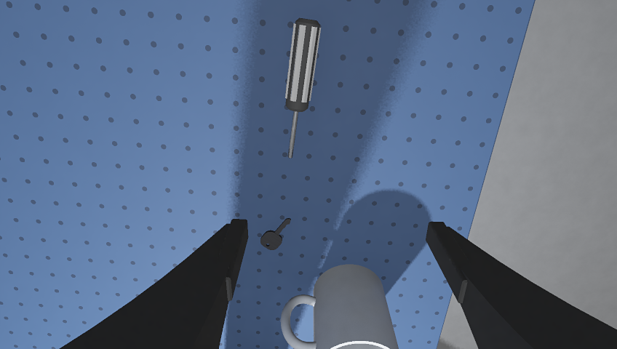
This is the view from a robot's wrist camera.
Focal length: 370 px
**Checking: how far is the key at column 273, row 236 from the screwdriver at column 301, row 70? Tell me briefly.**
Around 7.5 in.

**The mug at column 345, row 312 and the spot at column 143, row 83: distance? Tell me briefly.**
Just about 11.7 in.

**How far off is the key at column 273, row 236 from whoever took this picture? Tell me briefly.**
16.4 in.

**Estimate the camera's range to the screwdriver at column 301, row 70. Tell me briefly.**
Depth: 12.8 in.

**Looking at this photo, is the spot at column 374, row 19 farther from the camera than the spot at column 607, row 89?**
no

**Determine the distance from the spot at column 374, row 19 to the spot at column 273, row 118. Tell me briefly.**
Estimated: 5.1 in.

